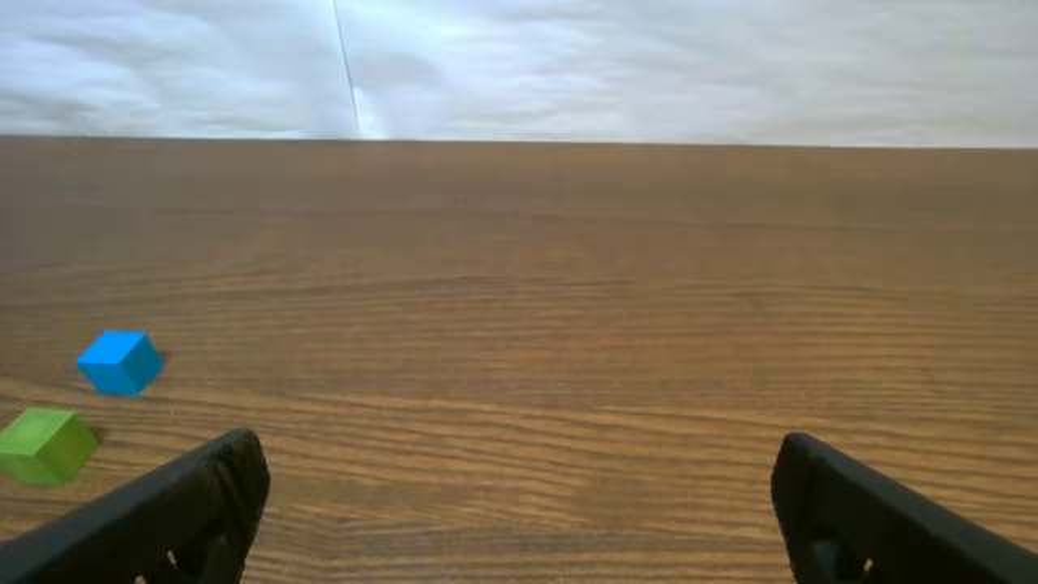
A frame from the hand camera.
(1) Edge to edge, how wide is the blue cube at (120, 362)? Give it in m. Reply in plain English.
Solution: From the image, the width of the blue cube at (120, 362) is estimated at 0.039 metres.
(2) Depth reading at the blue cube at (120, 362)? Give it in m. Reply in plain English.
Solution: The image puts the blue cube at (120, 362) at a depth of 0.299 metres.
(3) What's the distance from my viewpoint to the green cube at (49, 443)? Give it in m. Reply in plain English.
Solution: The distance from the camera to the green cube at (49, 443) is 0.252 metres.
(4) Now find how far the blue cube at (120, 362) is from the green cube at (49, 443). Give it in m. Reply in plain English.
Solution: From the green cube at (49, 443) to the blue cube at (120, 362) it is 0.058 metres.
